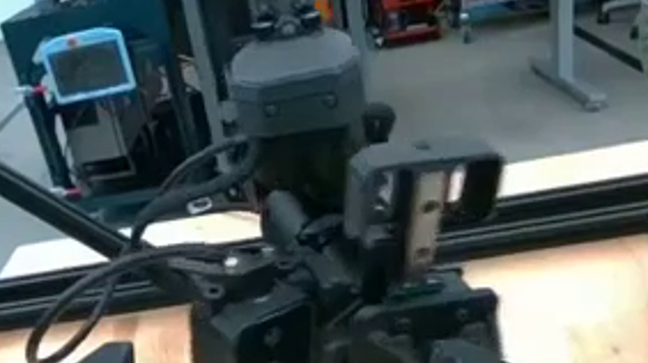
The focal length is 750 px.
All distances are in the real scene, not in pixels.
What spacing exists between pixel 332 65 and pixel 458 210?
3.23 inches

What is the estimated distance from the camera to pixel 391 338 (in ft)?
0.921

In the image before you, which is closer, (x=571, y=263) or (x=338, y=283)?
(x=338, y=283)

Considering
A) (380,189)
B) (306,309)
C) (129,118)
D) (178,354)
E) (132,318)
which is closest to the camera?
(380,189)

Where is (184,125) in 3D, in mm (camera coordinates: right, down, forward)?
(-534, -212, 2793)

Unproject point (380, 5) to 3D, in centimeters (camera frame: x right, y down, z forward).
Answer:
(29.7, -100.5, 447.9)

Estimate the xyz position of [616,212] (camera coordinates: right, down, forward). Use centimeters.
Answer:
(24.1, 2.8, 66.6)

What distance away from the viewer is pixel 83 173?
111.58 inches

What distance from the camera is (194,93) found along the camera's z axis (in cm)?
288.4

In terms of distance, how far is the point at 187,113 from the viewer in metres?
2.776

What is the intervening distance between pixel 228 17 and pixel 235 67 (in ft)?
9.171

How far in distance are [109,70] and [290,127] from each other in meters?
2.391

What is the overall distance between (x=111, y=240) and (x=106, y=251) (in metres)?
0.012

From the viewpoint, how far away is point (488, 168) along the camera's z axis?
29.0cm

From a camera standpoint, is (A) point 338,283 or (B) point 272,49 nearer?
(A) point 338,283

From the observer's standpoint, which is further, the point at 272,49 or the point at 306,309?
the point at 272,49

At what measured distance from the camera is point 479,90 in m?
3.574

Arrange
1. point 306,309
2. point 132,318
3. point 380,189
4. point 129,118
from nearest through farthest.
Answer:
point 380,189
point 306,309
point 132,318
point 129,118

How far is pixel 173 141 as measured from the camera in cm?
294.5

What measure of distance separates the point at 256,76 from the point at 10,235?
2797 mm

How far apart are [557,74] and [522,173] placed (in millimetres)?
2810

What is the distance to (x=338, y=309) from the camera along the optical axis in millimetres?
295

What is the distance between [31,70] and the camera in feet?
8.628
